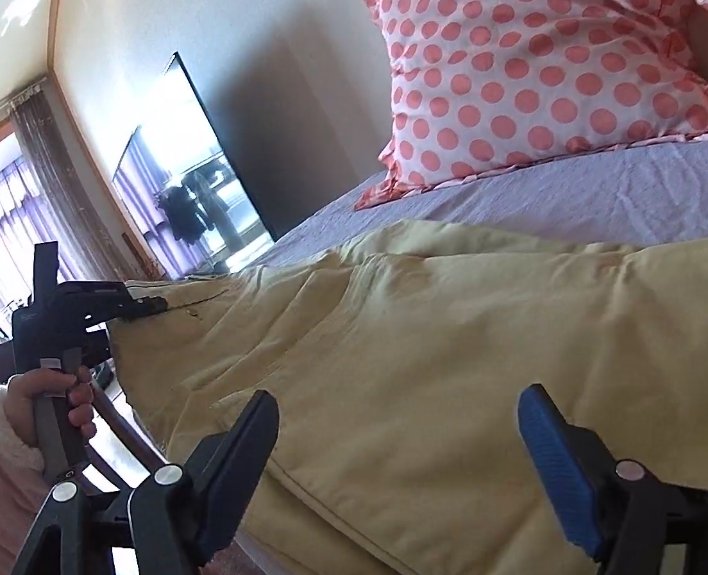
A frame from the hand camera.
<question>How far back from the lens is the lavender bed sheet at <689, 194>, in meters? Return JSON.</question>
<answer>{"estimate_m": 0.198}</answer>
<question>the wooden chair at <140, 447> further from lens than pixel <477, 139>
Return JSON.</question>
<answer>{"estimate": true}</answer>
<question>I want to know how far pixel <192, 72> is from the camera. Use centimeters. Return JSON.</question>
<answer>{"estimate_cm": 102.1}</answer>
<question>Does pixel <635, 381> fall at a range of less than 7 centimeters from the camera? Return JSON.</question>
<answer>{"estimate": false}</answer>
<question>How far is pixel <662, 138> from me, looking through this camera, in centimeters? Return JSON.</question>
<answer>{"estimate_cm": 27.7}</answer>
